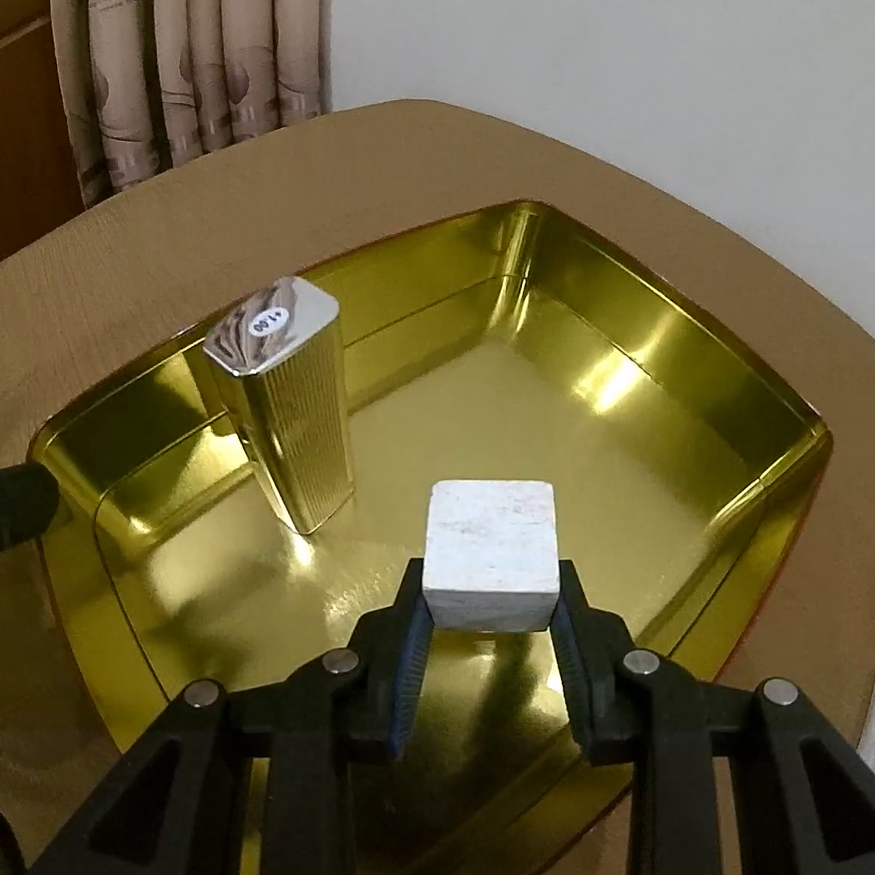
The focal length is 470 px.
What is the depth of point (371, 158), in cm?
43.4
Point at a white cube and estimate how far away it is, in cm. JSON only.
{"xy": [490, 575], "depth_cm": 10.0}
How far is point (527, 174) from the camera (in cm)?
42.0
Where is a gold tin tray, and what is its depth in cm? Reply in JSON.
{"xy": [507, 344], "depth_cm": 27.4}
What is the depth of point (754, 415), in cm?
19.5
